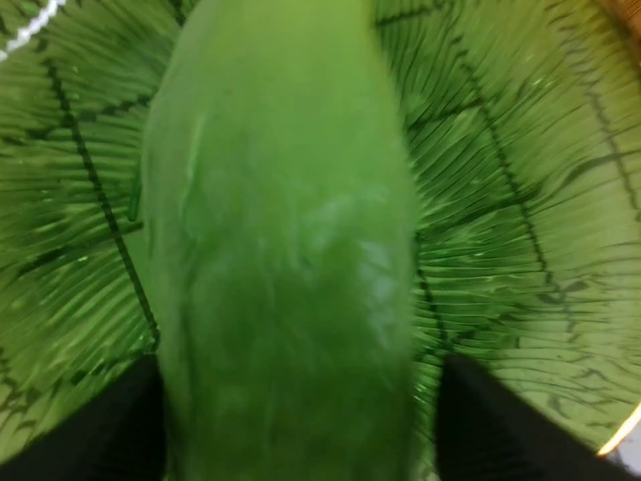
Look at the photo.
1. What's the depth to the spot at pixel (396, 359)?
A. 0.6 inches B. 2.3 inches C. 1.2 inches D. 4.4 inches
D
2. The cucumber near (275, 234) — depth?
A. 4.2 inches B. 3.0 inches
A
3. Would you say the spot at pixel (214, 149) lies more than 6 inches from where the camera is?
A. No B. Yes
A
